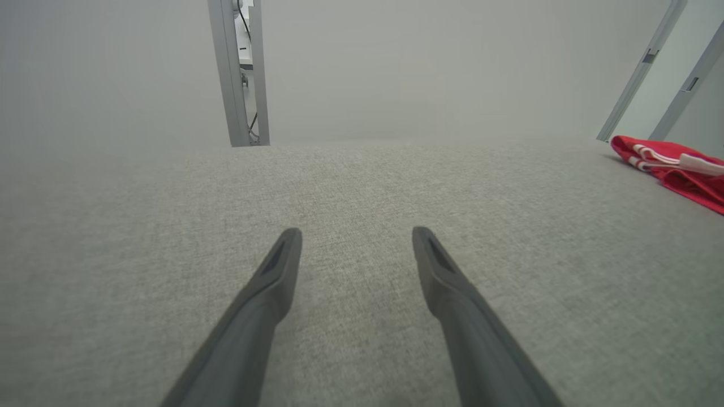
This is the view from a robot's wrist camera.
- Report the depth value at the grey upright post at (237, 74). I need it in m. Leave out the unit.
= 0.439
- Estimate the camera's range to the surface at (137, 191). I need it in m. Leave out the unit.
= 0.159
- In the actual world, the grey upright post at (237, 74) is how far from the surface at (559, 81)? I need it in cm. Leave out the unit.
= 71.8
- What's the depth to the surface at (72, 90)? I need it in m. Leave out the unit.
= 0.369
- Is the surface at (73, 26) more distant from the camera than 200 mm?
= Yes.
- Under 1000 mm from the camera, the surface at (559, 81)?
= Yes.
